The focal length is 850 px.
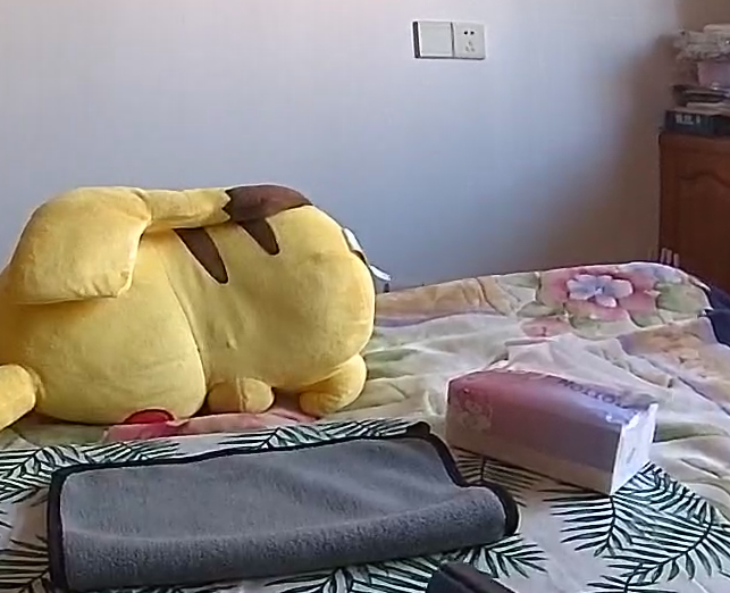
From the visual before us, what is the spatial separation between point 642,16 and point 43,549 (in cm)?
189.7

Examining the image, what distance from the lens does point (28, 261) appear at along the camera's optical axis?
68.0 cm

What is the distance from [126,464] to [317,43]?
1.309m

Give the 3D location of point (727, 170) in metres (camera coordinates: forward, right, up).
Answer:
(1.763, 0.824, 0.287)

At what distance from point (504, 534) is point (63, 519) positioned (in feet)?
0.916

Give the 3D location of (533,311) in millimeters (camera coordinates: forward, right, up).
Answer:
(1103, 223, -17)

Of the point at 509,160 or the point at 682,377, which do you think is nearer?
the point at 682,377

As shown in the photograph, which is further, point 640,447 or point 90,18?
point 90,18

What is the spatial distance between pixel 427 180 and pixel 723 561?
4.715 feet

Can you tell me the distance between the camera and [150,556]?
1.463ft

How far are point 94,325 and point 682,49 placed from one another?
1673mm

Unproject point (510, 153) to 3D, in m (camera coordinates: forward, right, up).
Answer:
(1.904, 0.340, 0.324)

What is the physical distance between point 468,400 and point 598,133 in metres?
1.468

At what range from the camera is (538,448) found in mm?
613

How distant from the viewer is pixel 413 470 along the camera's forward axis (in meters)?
0.594

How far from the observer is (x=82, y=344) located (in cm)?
69.9

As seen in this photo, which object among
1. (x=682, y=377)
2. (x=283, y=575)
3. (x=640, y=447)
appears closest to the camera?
(x=283, y=575)

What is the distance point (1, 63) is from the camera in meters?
1.556

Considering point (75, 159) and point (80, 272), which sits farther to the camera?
point (75, 159)

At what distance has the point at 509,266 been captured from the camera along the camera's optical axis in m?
1.958

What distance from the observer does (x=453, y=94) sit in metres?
1.839

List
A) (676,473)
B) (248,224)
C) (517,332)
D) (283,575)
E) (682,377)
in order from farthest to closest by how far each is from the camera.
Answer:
(517,332) → (682,377) → (248,224) → (676,473) → (283,575)

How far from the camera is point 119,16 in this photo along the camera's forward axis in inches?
63.21
